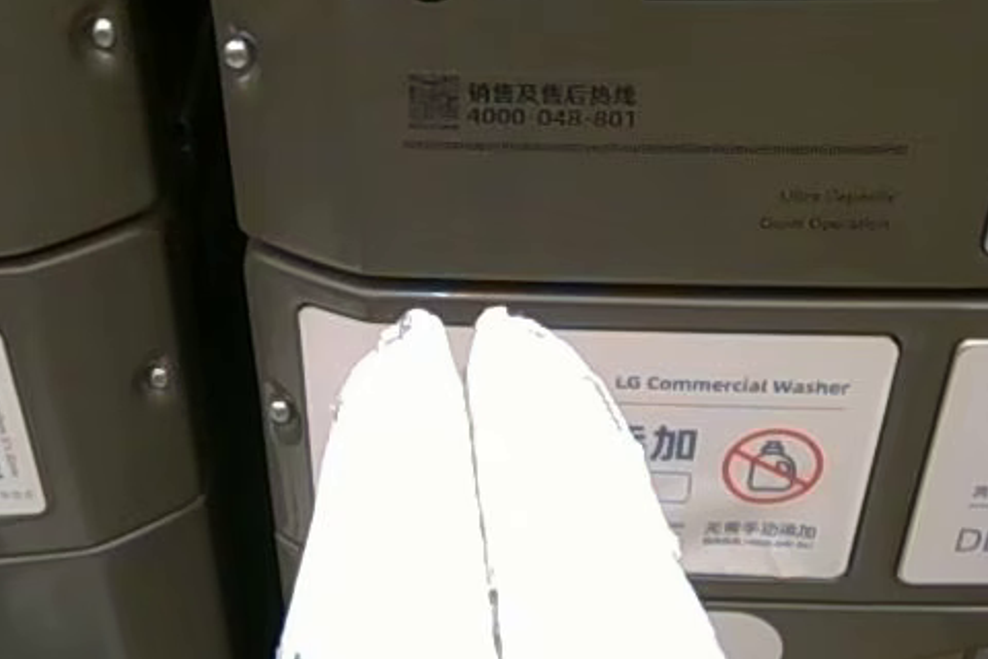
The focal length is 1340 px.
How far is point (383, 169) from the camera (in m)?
0.41
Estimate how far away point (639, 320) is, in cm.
43.3
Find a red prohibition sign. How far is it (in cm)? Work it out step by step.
Pixel: (770, 476)
Endpoints: (723, 466), (824, 466)
Span in the image = 824 - 723 = 101 px
Real span ≈ 3.5 cm
Distance from the camera = focal length * real span / span in the image = 1340 * 3.5 / 101 = 46.4 cm
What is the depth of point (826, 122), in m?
0.38
